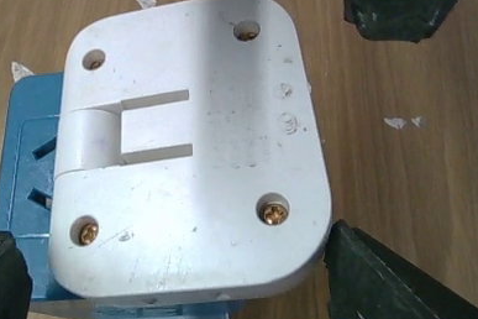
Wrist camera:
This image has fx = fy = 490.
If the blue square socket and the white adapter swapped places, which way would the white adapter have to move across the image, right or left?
left

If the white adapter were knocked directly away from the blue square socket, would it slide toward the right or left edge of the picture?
right

